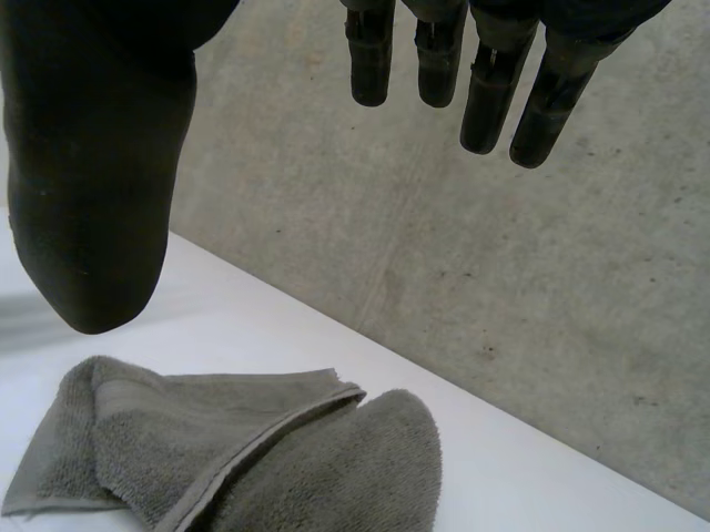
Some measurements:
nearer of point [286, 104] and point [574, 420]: point [574, 420]
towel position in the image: [245, 454]
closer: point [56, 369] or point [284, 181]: point [56, 369]
